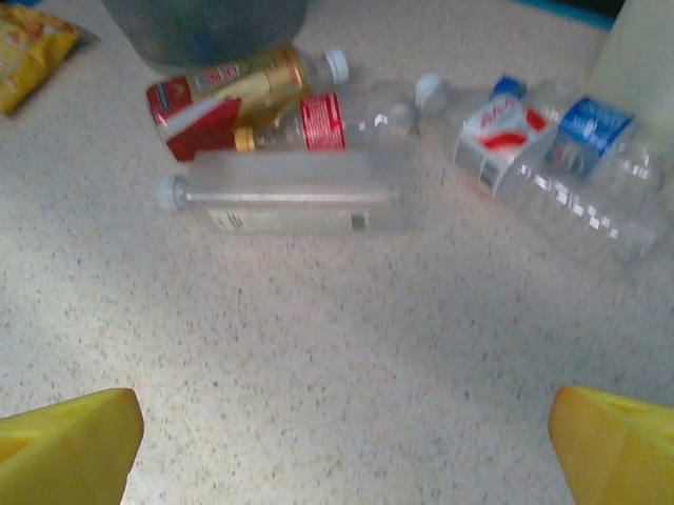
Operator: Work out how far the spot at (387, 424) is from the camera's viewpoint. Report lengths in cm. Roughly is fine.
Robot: 28cm
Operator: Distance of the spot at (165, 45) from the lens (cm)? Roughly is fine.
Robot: 41cm
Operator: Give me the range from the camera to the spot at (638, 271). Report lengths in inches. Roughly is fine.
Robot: 12in
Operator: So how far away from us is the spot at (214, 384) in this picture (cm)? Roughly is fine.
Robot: 30cm
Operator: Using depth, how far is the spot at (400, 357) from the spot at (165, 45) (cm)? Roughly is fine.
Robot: 38cm
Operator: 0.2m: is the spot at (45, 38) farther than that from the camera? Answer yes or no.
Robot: Yes
